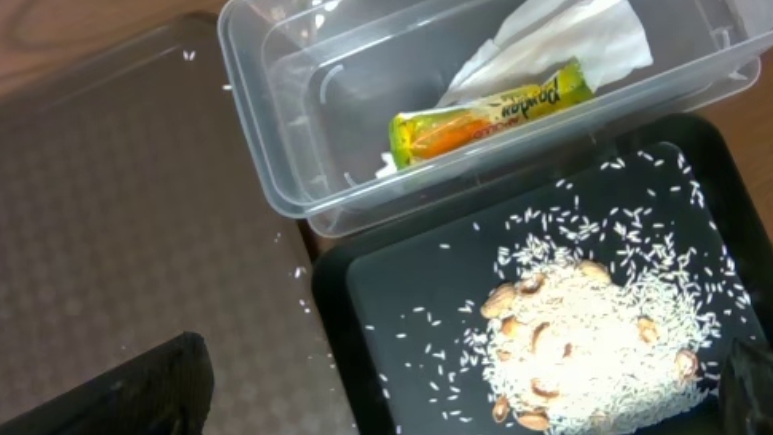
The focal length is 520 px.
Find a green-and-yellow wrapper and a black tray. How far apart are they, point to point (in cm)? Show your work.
Green-and-yellow wrapper: pixel (434, 131), depth ≈ 32.9 cm
Black tray: pixel (394, 271), depth ≈ 35.6 cm
Difference in the image plane ≈ 9.7 cm
Depth difference = 35.6 - 32.9 = 2.7 cm
Distance = sqrt(difference in the image plane^2 + depth difference^2) = sqrt(9.7^2 + 2.7^2) = 10.1 cm
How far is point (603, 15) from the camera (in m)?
0.335
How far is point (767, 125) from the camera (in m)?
0.345
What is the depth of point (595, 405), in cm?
33.0
